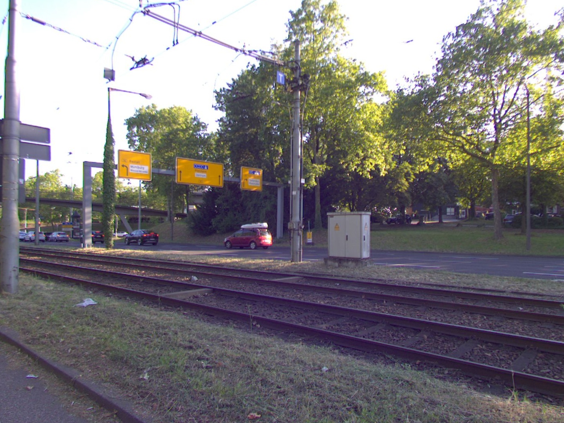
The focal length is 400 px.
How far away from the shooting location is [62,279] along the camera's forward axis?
11.7m

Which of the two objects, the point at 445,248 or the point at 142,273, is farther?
the point at 445,248

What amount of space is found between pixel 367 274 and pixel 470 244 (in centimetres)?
2032

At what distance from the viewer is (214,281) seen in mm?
11983

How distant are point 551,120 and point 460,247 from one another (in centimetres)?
947

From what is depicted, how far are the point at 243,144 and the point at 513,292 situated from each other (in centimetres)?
4008

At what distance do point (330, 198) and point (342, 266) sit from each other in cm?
3112

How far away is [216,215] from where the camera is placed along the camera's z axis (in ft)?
166

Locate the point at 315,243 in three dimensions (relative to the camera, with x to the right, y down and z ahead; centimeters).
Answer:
(308, 290, 3745)

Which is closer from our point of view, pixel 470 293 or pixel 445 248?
pixel 470 293

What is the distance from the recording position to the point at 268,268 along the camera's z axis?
14337mm

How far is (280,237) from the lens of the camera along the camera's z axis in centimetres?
4000

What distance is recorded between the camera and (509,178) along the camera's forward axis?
37.9 meters

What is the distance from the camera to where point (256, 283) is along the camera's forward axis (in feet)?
36.3

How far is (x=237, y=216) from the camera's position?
50.8 m

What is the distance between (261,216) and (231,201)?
7.67m

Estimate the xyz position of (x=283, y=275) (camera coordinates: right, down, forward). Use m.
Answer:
(0.04, 1.92, 12.49)

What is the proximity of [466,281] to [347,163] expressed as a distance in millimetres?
33864

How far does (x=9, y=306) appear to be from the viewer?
675 centimetres

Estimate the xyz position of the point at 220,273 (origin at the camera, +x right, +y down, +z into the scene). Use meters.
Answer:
(-2.18, 2.13, 14.28)

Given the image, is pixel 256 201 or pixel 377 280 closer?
pixel 377 280

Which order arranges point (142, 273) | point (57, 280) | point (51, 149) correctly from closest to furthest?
point (51, 149) < point (57, 280) < point (142, 273)

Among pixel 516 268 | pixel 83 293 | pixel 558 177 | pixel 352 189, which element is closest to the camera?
pixel 83 293
